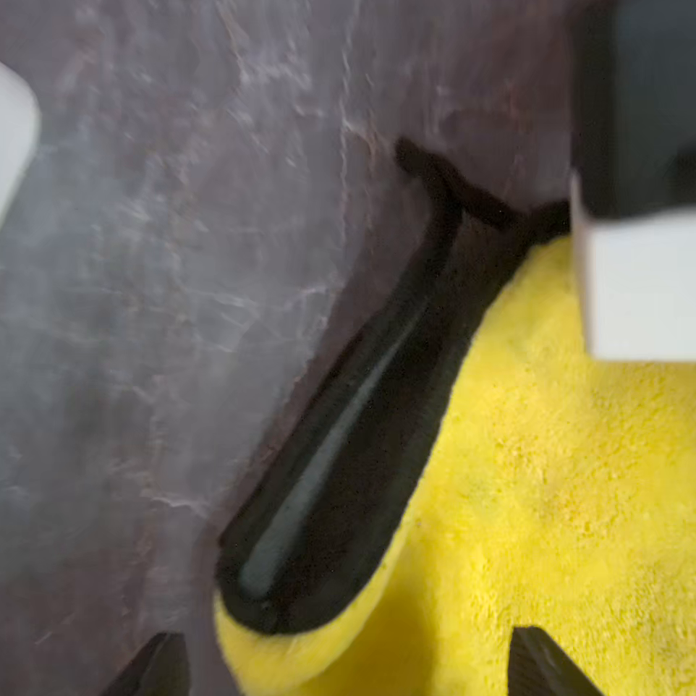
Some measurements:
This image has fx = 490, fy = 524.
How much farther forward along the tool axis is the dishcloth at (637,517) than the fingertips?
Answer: 3.6 cm
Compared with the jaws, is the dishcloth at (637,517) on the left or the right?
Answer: Right
